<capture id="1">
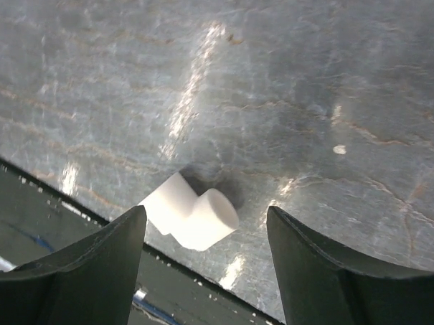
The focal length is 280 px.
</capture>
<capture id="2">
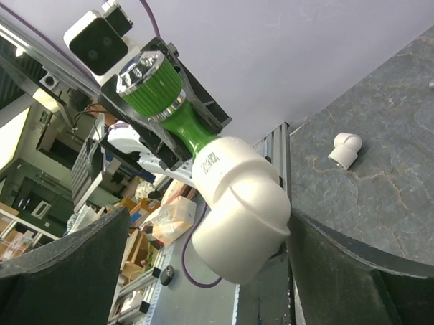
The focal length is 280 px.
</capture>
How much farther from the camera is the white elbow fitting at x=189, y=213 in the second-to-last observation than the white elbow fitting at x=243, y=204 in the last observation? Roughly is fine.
79 mm
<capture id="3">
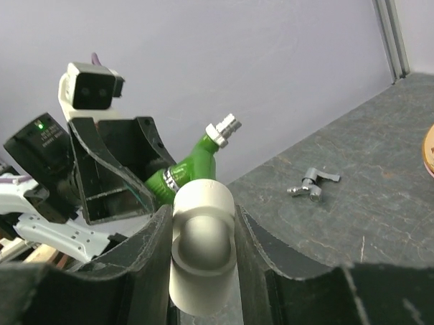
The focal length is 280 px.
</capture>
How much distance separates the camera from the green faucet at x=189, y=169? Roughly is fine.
228 mm
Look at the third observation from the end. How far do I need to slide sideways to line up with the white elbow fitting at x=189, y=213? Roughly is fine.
12 mm left
